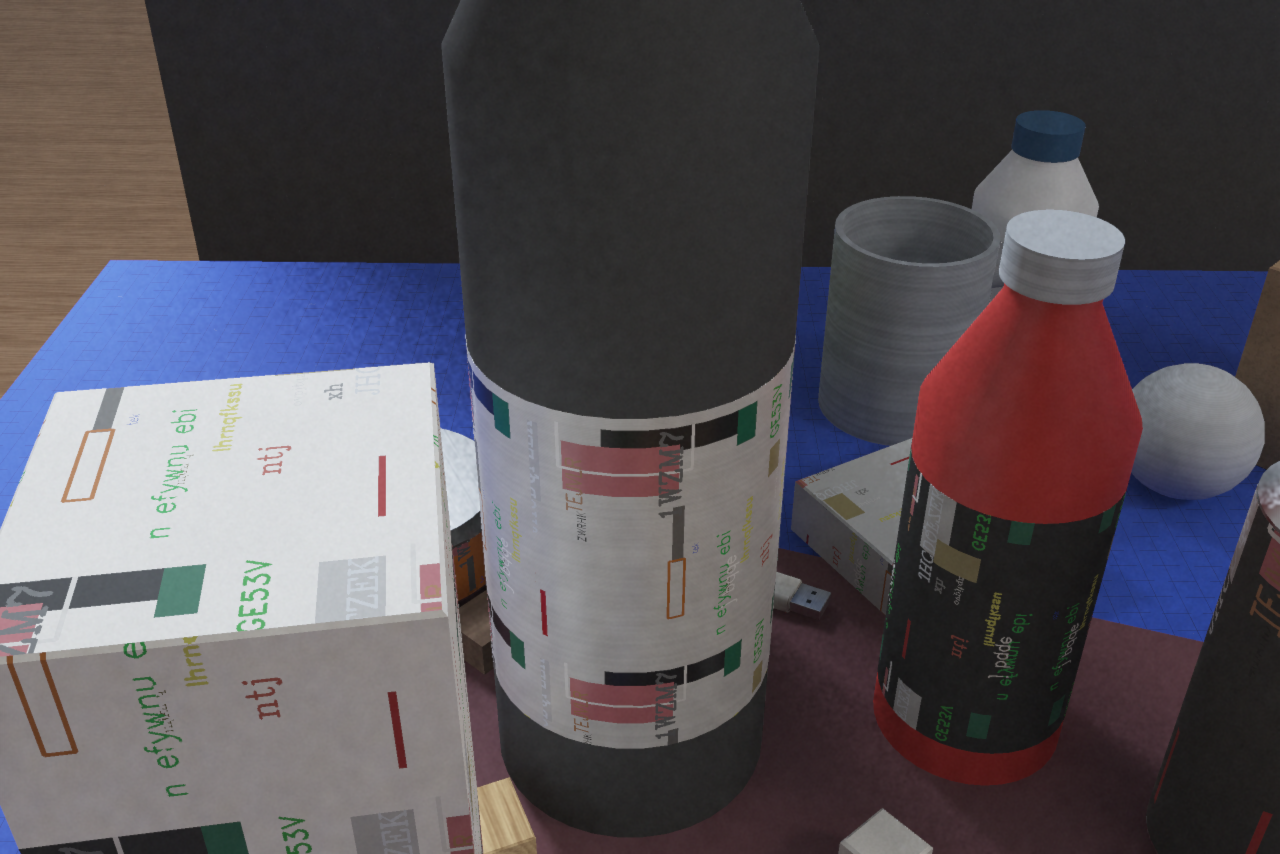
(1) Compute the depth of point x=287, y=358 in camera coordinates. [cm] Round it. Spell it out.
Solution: Sixty-three centimetres
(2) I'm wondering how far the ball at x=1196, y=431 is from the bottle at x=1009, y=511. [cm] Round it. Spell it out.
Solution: Twenty centimetres
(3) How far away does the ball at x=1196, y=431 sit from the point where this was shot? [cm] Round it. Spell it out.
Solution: Fifty centimetres
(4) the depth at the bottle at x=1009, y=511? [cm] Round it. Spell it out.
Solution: Thirty-five centimetres
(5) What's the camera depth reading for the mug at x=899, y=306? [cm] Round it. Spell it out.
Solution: Fifty-three centimetres
